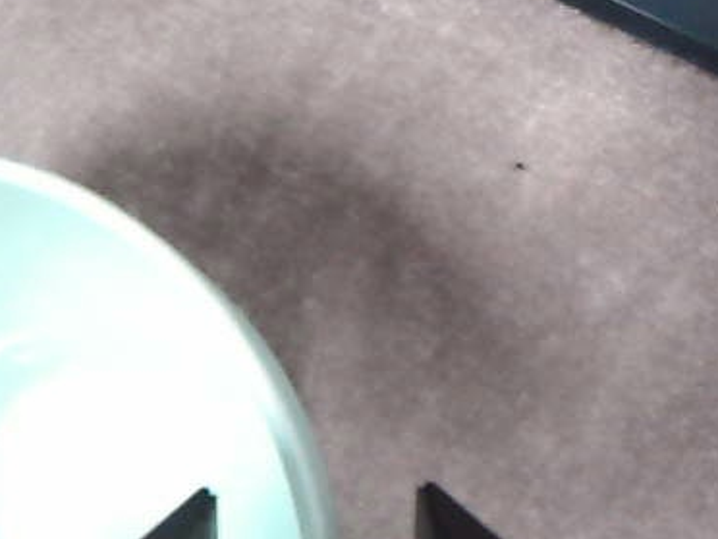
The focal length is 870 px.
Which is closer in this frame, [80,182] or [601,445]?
[601,445]

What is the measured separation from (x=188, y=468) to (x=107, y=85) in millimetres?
77

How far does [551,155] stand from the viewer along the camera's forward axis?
0.153 m

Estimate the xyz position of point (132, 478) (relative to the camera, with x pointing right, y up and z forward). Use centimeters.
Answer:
(-4.4, -4.0, 16.4)

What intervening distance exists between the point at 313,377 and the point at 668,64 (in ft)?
0.265

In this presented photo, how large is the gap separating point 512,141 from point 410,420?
52 millimetres

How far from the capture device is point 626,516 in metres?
0.146

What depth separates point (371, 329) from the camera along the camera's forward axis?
15.7 centimetres

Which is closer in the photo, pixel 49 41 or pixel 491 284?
pixel 491 284

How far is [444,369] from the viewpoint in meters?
0.154

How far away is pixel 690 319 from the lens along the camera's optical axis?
0.481 ft

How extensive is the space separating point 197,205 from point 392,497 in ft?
0.216

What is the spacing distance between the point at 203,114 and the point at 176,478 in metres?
0.070

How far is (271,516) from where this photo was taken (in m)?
0.148

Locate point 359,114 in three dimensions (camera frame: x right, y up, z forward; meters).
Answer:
(0.000, 0.028, 0.160)

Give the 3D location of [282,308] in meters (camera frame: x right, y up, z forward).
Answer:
(-0.014, -0.007, 0.161)

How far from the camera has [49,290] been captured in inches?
6.10

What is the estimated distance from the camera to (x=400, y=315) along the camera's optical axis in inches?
6.16

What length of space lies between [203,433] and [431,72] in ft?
0.257

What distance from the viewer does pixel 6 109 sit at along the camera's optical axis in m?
0.176
